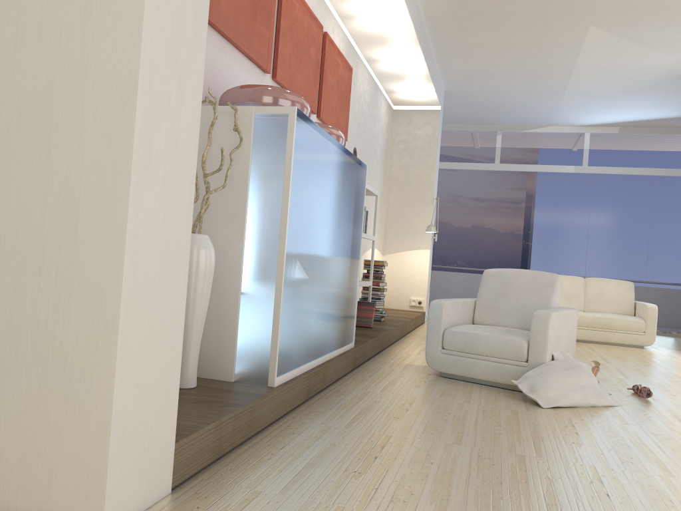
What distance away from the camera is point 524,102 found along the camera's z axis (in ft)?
31.0

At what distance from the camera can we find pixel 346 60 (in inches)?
240

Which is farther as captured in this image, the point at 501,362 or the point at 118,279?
the point at 501,362

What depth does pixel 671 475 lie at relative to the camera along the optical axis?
253 cm

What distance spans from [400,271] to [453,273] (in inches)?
147

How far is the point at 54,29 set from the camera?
1.71 metres

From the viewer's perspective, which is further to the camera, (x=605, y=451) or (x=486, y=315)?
(x=486, y=315)

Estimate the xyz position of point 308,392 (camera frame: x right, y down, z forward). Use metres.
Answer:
(-0.18, 0.78, 3.37)

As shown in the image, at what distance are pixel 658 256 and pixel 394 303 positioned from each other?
5017 millimetres

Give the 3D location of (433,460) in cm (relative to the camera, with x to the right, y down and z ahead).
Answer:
(39, 87, 249)

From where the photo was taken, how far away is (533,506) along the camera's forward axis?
2073 mm

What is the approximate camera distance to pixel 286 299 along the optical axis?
2.99 m

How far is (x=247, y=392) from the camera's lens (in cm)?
276

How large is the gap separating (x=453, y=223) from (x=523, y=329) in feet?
40.1

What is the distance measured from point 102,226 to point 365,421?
6.05 ft

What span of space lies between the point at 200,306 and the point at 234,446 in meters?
0.67

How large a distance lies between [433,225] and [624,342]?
2.85m

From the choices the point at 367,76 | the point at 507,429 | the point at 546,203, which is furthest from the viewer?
the point at 546,203

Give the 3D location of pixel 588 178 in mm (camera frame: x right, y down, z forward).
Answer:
(4489, -1388, 10658)

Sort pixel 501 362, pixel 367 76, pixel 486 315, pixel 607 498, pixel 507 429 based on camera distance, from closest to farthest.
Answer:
pixel 607 498, pixel 507 429, pixel 501 362, pixel 486 315, pixel 367 76

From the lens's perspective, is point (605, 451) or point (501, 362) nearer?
point (605, 451)

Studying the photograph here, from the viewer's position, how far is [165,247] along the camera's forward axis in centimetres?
182

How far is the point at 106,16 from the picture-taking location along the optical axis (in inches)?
65.5
